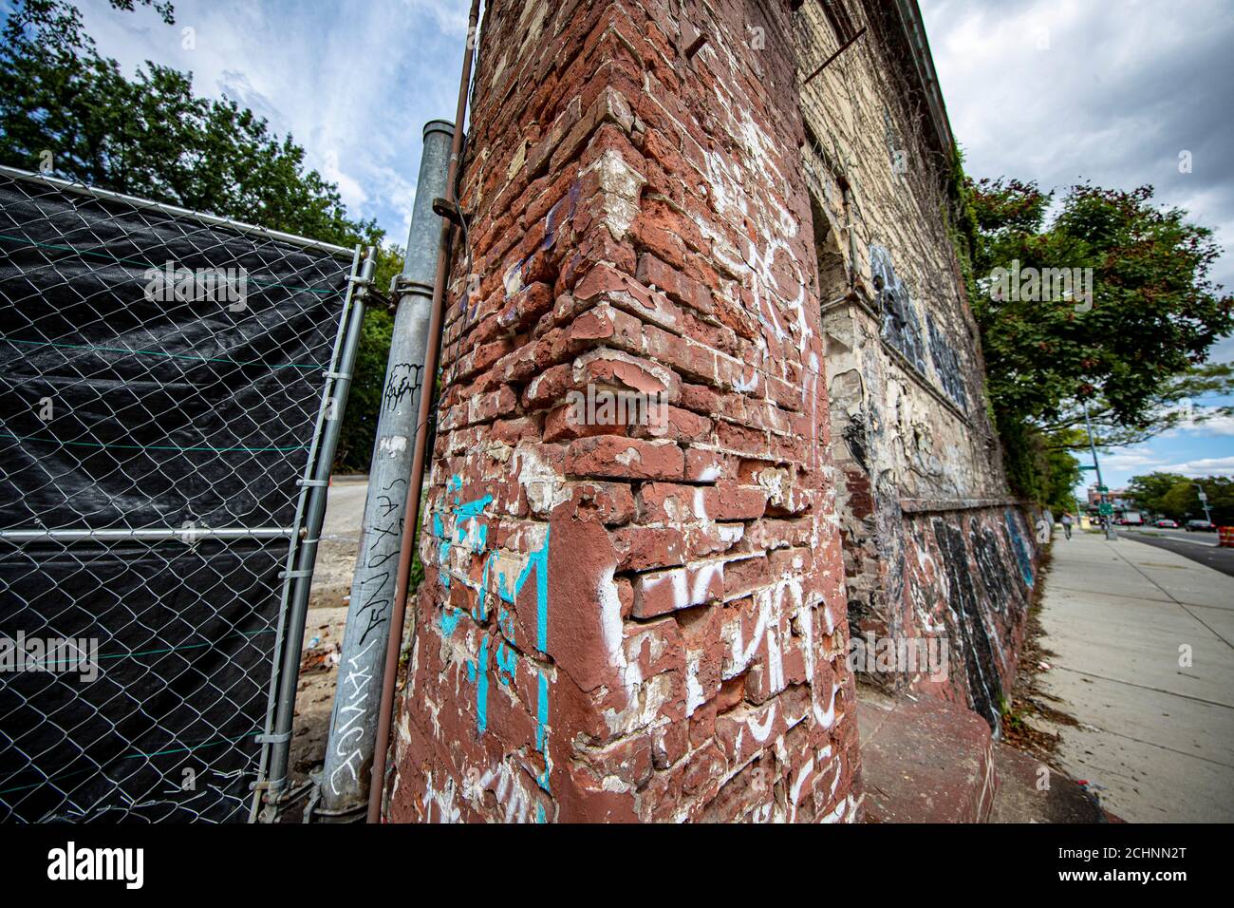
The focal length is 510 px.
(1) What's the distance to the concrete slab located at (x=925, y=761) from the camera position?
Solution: 188cm
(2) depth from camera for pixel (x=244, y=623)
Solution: 159cm
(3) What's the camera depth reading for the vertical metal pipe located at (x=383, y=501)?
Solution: 171cm
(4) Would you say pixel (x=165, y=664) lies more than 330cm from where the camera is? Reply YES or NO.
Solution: NO
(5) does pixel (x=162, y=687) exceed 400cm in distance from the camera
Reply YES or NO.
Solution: NO
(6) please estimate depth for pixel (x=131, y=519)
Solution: 152cm
